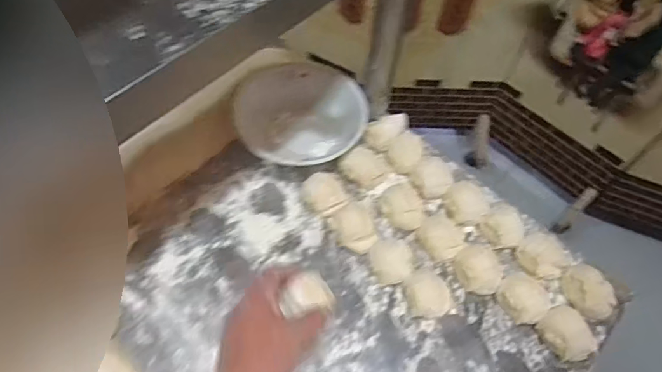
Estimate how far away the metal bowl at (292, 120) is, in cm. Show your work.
Opposite edges: (232, 113), (369, 113)
Real size ≈ 18.7 cm
Size in the image = 369 − 232 = 137 px
Focal length ≈ 480 px
Depth = focal length × real size / size in the image = 480 × 18.7 / 137 = 65.5 cm
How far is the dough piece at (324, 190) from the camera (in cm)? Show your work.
Opposite edges: (311, 174), (338, 209)
Real size ≈ 5.6 cm
Size in the image = √((338 − 311)² + (209 − 174)²) = 44 px
Depth = focal length × real size / size in the image = 480 × 5.6 / 44 = 61.1 cm
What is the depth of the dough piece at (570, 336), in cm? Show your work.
Opposite edges: (548, 311), (588, 357)
Real size ≈ 6.8 cm
Size in the image = √((588 − 548)² + (357 − 311)²) = 61 px
Depth = focal length × real size / size in the image = 480 × 6.8 / 61 = 53.5 cm
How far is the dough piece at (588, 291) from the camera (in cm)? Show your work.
Opposite edges: (568, 267), (609, 316)
Real size ≈ 7.4 cm
Size in the image = √((609 − 568)² + (316 − 267)²) = 64 px
Depth = focal length × real size / size in the image = 480 × 7.4 / 64 = 55.5 cm
